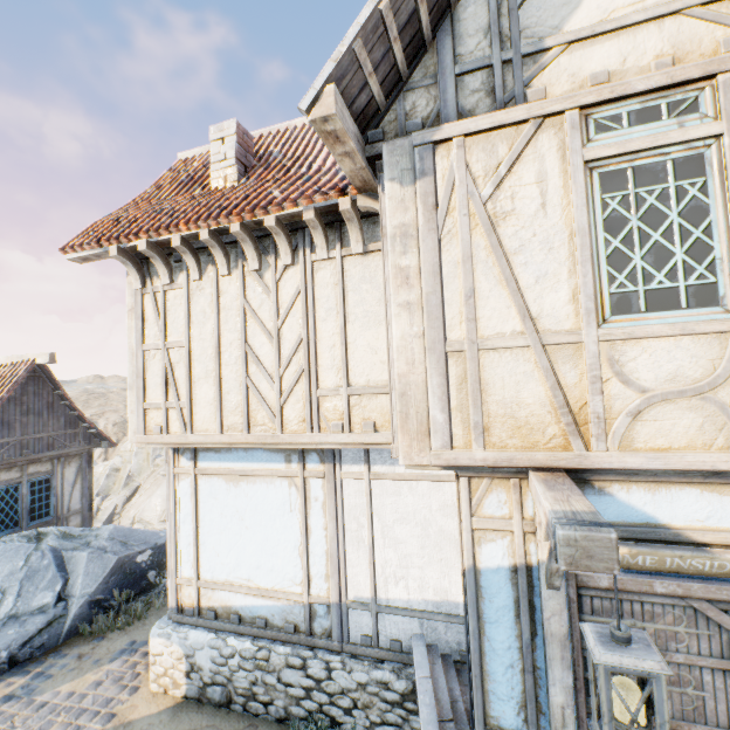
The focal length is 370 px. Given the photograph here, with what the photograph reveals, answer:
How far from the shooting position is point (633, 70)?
3110 millimetres

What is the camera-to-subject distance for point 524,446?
3.07 metres

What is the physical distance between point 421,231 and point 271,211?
2209 millimetres

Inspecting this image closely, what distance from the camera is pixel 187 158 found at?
8191mm

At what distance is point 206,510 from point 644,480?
591cm

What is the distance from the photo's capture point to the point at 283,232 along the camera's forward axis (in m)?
4.86

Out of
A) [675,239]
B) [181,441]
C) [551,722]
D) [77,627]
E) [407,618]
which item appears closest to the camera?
[675,239]

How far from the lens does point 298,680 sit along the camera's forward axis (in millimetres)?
5280

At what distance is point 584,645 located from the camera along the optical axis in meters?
3.02

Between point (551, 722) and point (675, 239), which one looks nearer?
point (675, 239)

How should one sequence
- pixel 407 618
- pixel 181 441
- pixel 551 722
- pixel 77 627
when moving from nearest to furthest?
pixel 551 722 → pixel 407 618 → pixel 181 441 → pixel 77 627

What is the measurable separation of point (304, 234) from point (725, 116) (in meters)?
4.17

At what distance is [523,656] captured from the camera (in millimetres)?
3173

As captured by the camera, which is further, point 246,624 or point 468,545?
point 246,624

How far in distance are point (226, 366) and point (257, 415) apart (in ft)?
2.85

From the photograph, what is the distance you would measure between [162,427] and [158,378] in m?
0.75

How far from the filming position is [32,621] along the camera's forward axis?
725cm

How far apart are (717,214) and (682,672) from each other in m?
3.42

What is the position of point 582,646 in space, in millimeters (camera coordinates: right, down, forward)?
(1751, 2270, 3024)

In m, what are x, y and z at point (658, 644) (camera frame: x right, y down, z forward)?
(2.25, 2.14, 2.87)

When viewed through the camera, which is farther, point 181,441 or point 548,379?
point 181,441

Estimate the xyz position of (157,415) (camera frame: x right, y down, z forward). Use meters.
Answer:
(-3.18, 0.78, 5.74)

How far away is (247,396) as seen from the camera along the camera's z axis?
5229 millimetres
